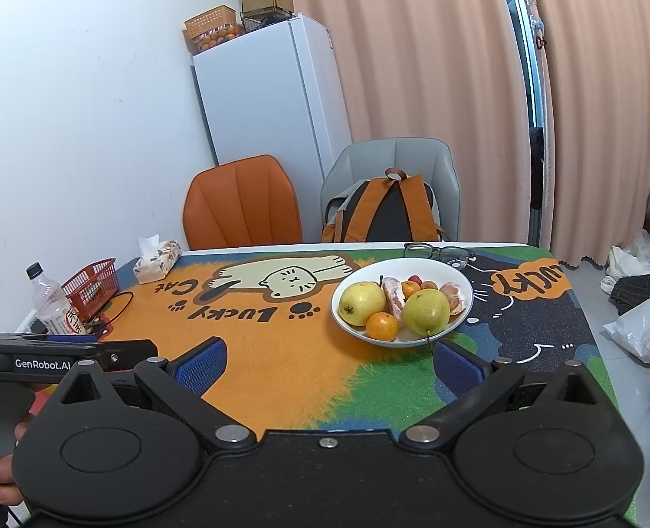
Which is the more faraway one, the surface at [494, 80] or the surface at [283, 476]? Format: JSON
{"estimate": "surface at [494, 80]"}
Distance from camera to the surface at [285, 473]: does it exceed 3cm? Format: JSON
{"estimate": true}
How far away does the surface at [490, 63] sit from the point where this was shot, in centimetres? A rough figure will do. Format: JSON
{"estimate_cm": 121}
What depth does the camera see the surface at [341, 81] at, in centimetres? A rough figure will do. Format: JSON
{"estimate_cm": 148}
